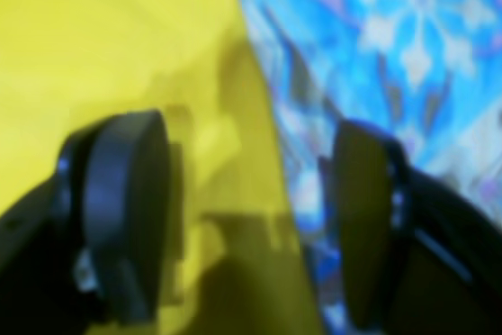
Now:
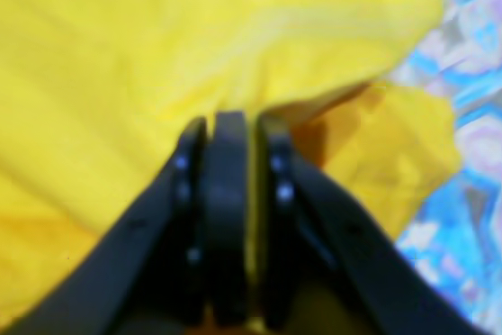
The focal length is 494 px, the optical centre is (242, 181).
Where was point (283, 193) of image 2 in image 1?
on the gripper
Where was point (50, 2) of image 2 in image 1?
out of view
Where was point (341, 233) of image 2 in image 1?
on the gripper
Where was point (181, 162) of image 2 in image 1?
on the gripper
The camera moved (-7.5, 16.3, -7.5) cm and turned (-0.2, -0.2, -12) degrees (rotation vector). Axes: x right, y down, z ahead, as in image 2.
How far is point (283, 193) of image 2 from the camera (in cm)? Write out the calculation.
In image 1: it moves with the camera, so can't triangulate
Estimated depth: about 9.2 cm
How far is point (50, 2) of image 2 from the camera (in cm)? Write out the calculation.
In image 1: out of view, so can't triangulate
Estimated depth: about 16.0 cm
